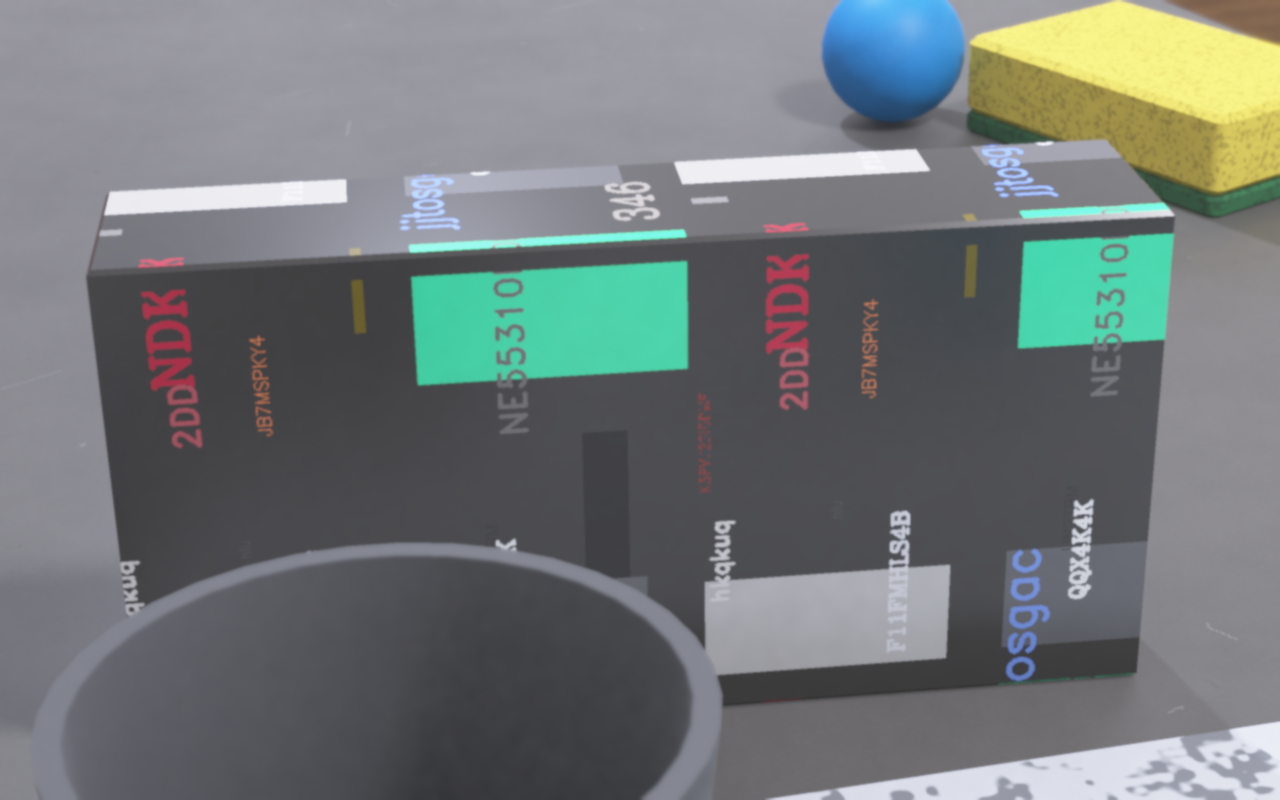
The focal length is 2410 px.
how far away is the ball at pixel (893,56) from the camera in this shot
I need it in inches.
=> 27.6 in
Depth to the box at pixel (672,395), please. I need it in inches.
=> 15.8 in
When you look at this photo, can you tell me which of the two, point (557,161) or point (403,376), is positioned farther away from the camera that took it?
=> Point (557,161)
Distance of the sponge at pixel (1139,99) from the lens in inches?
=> 25.9 in
